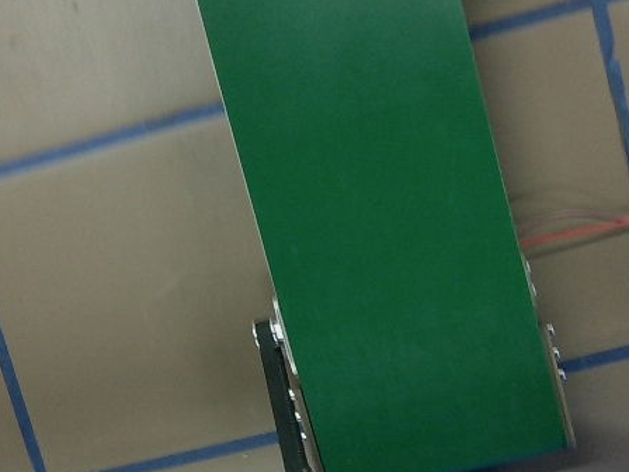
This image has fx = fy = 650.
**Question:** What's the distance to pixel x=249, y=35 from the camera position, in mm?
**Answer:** approx. 392 millimetres

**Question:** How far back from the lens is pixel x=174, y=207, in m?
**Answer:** approx. 0.48 metres

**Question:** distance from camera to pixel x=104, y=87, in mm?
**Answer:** approx. 477 millimetres

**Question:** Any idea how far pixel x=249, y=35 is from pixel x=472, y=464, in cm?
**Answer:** approx. 29 centimetres

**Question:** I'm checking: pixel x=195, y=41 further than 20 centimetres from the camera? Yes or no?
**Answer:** yes

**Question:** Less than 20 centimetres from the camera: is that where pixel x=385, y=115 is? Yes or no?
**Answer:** no

